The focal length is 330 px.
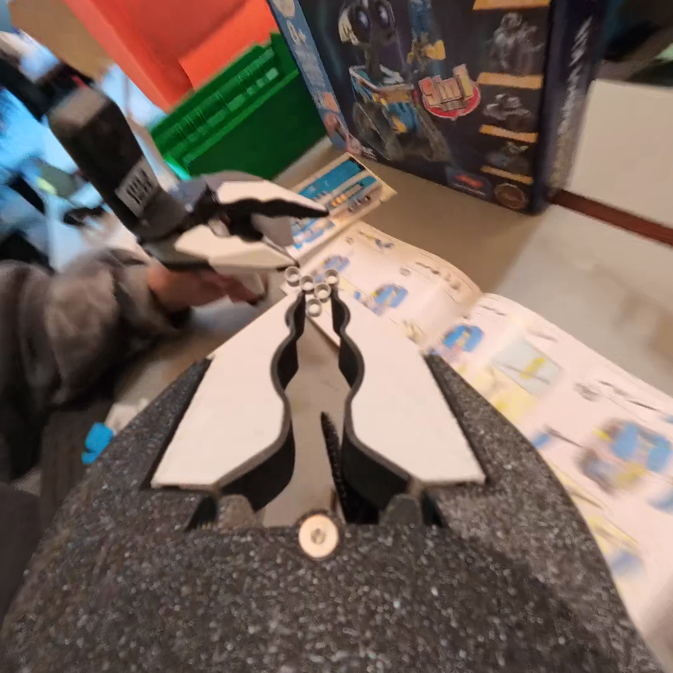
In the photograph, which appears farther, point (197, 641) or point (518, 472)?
point (518, 472)

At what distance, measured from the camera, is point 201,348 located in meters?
0.39

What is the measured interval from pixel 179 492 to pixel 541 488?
0.07m

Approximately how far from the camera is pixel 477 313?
0.929 feet

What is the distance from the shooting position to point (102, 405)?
15.11 inches

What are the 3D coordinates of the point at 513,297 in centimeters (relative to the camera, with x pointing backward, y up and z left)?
(-29.2, 3.5, -15.3)

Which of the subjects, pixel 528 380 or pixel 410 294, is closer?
pixel 528 380

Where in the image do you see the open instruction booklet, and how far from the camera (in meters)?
(524, 358), 0.252 meters

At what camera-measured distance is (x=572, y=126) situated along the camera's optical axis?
0.867 feet

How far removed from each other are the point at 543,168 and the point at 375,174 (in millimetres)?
215

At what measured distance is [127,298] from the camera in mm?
344

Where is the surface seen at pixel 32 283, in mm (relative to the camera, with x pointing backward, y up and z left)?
(-370, 63, 359)

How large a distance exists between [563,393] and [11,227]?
1.21m

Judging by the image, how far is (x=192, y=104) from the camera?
1.788 feet

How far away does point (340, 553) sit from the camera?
0.168ft

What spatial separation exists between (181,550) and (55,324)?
0.41m

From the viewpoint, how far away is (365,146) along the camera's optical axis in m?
0.43

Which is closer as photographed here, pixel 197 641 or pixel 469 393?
pixel 197 641
